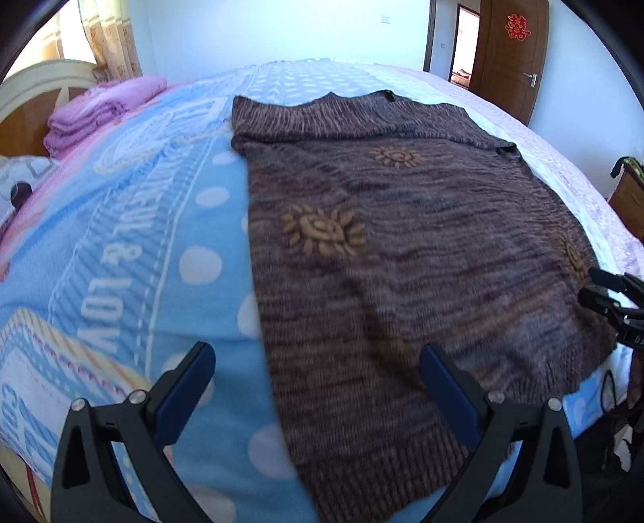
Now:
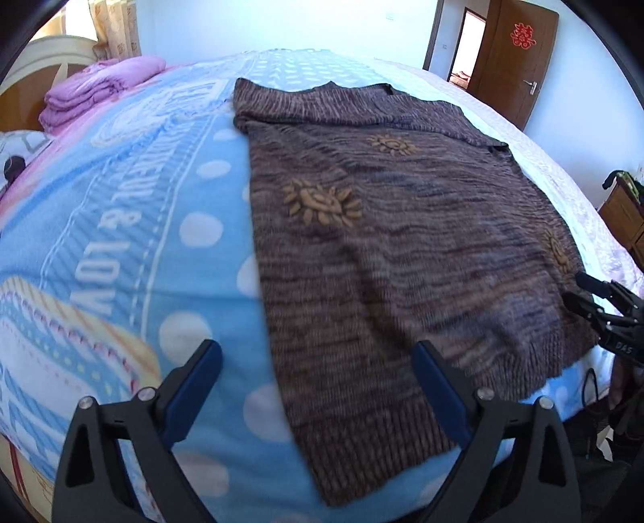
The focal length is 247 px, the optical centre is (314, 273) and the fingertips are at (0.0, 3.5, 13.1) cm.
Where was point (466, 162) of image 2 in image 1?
[474, 168]
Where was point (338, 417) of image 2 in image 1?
[342, 456]
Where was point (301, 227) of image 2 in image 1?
[302, 259]
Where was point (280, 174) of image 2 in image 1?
[279, 200]
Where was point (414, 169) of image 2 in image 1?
[420, 182]
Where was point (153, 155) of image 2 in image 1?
[153, 184]
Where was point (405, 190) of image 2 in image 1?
[412, 208]
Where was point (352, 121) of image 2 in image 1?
[354, 133]
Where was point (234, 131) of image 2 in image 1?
[233, 154]
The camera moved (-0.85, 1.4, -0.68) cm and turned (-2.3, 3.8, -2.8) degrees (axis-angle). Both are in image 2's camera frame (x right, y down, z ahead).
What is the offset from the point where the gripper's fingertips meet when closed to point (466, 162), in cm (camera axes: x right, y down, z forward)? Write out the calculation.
Same point in image 1: (474, 168)
Lens distortion: too large to triangulate
Depth ≈ 23.3 cm
Right of the camera ≈ 18.3 cm
Down from the camera ≈ -13.4 cm
Offset = (right, down, depth) − fingertips = (18.3, -13.4, 23.3) − (0.0, 3.5, 13.1) = (18.3, -16.9, 10.2) cm
Between the fingers? no
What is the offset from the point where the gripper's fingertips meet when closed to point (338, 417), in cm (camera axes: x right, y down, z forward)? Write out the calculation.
Same point in image 1: (342, 456)
Lens distortion: too large to triangulate
Depth ≈ 10.2 cm
Right of the camera ≈ 1.1 cm
Down from the camera ≈ 6.8 cm
Offset = (right, down, depth) − fingertips = (1.1, 6.8, 10.2) − (0.0, 3.5, 13.1) = (1.1, 3.3, -2.9) cm
Between the fingers? no
